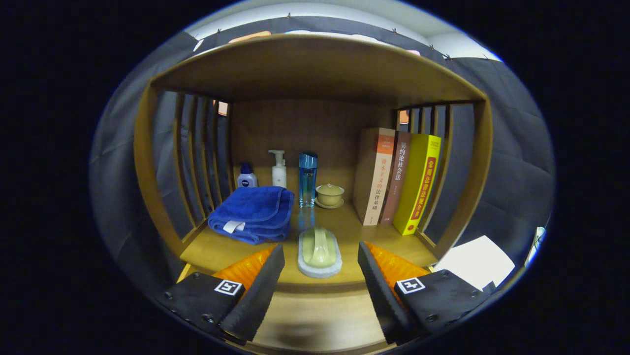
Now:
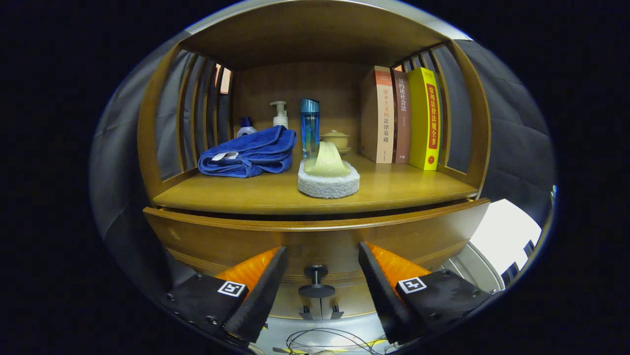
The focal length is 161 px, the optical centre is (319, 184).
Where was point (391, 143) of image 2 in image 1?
[379, 209]
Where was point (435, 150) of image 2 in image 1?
[416, 220]
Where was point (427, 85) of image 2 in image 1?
[429, 158]
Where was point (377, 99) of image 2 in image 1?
[374, 169]
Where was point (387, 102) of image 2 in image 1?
[383, 173]
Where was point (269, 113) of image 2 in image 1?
[268, 158]
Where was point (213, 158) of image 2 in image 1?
[224, 227]
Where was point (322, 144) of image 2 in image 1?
[317, 238]
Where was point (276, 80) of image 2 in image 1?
[276, 122]
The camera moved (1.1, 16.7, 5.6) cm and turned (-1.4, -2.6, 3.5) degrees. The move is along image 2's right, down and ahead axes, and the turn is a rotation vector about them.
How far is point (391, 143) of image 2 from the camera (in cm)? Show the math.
Match in image 1: (379, 209)
Lens distortion: too large to triangulate
Estimated depth ≈ 34.0 cm
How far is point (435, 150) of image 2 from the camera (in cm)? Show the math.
Match in image 1: (416, 220)
Lens distortion: too large to triangulate
Estimated depth ≈ 28.6 cm
